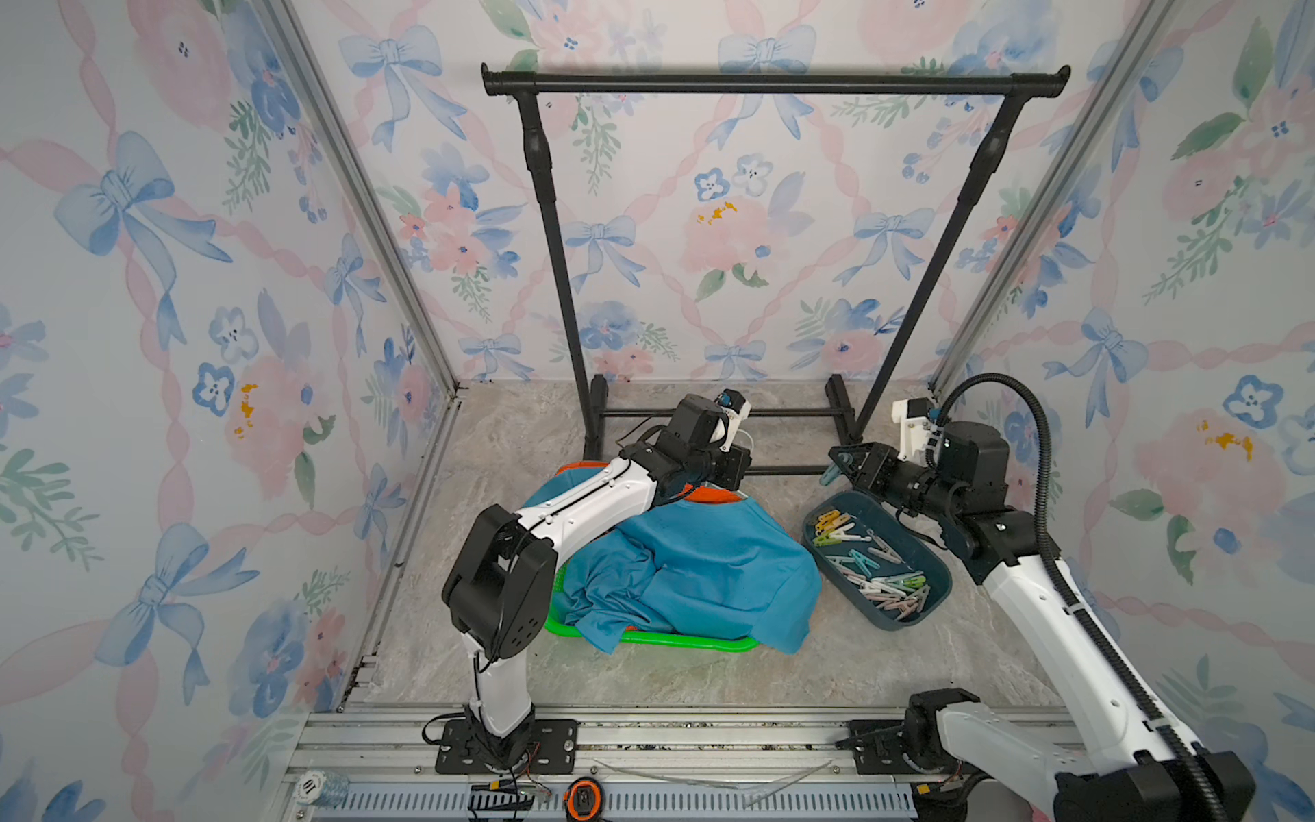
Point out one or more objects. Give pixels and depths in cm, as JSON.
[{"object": "black clothes rack", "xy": [846, 431], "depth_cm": 110.8}]
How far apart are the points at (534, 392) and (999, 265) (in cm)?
102.5
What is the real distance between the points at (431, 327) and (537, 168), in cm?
61.1
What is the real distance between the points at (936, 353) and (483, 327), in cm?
105.1
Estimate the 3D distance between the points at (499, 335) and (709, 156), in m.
0.60
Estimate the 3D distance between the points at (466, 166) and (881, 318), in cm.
88.1
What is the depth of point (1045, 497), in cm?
51.1
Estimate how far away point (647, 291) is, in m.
1.08
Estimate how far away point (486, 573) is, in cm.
50.3
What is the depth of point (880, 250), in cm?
101.2
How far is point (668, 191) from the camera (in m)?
0.93
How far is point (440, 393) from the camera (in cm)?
125.2
